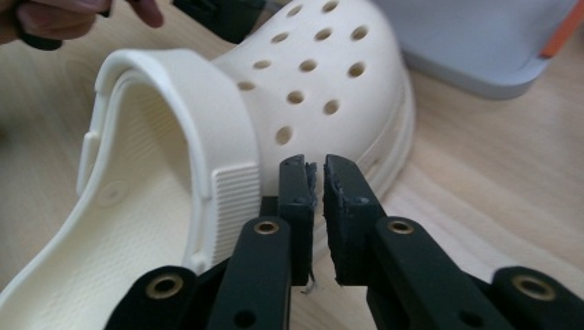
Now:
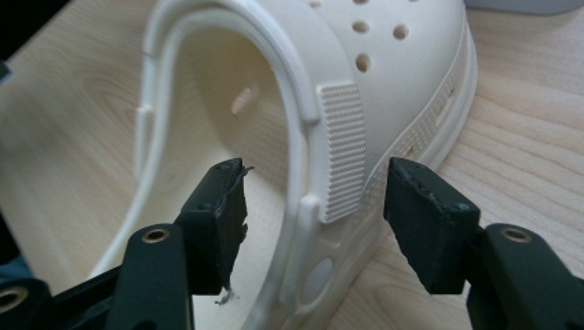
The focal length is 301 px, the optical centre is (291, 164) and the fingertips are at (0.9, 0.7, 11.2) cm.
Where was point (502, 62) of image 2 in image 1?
[439, 134]
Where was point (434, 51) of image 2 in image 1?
[361, 127]
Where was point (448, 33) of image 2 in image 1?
[377, 112]
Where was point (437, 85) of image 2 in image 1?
[355, 160]
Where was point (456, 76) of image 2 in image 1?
[381, 149]
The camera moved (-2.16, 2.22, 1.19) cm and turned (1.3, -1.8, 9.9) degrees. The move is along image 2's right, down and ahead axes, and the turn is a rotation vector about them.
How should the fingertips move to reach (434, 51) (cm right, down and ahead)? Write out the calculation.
In image 1: (361, 127)
Lens distortion: small
With the camera's turn undone = (361, 127) rotated by (-1.3, 1.8, -9.9) degrees = (364, 121)
Disparity in x = 364 - 434 = -70 px
Pixels from centre = 364 - 291 = 73 px
Depth = (focal length * move right - pixels from centre * move ahead) / disparity = (301 * (-2.16) - 73 * 1.19) / (-70) = (-650.16 - 86.87) / (-70) = -737.03 / (-70) = 10.5 cm
Right of the camera = (x - centre x) * depth / focal length = (434 - 291) * 10.5 / 301 = 5.0 cm
Down from the camera = (y - centre y) * depth / focal length = (51 - 164) * 10.5 / 301 = -3.9 cm
Offset = (right, down, depth) - fingertips = (5.0, -3.9, 10.5) - (0.9, 0.7, 11.2) = (4.1, -4.6, -0.7) cm
Between the fingers? no
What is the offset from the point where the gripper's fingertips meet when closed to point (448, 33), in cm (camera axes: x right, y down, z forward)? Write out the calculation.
In image 1: (377, 112)
Lens distortion: small
With the camera's turn undone = (377, 112) rotated by (-1.3, 1.8, -9.9) degrees = (377, 104)
Disparity in x = 377 - 448 = -71 px
Pixels from centre = 377 - 291 = 86 px
Depth = (focal length * move right - pixels from centre * move ahead) / disparity = (301 * (-2.16) - 86 * 1.19) / (-71) = (-650.16 - 102.34) / (-71) = -752.5 / (-71) = 10.6 cm
Right of the camera = (x - centre x) * depth / focal length = (448 - 291) * 10.6 / 301 = 5.5 cm
Down from the camera = (y - centre y) * depth / focal length = (33 - 164) * 10.6 / 301 = -4.6 cm
Offset = (right, down, depth) - fingertips = (5.5, -4.6, 10.6) - (0.9, 0.7, 11.2) = (4.6, -5.3, -0.6) cm
Between the fingers? no
